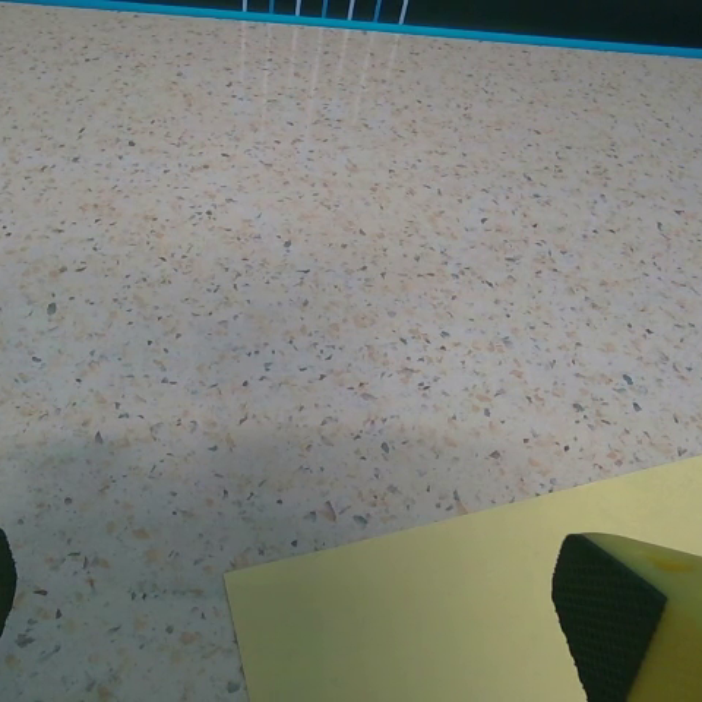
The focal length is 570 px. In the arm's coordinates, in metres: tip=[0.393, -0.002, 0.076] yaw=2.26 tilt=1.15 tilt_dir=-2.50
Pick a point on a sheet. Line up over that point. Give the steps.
Sheet: pixel (508, 600)
Where the gripper would land: (257, 646)
Offset right in the picture ~ 0.069 m
Offset up in the picture ~ 0.013 m
Picture right, in the arm's axes = (cos(yaw), sin(yaw)) = (cos(2.26), sin(2.26)) = (-0.636, 0.772)
Picture up, in the arm's axes = (-sin(yaw), cos(yaw)) = (-0.772, -0.636)
Move = offset right * picture right + offset up * picture up = 0.069 * (-0.636, 0.772) + 0.013 * (-0.772, -0.636) = (-0.054, 0.045) m
New position = tip + move = (0.393, -0.002) + (-0.054, 0.045) = (0.339, 0.043) m
Length of the move = sqrt((-0.054)**2 + 0.045**2) = 0.070 m
Lined up to begin with (within 0.02 m)? 0.070 >= 0.02, so no
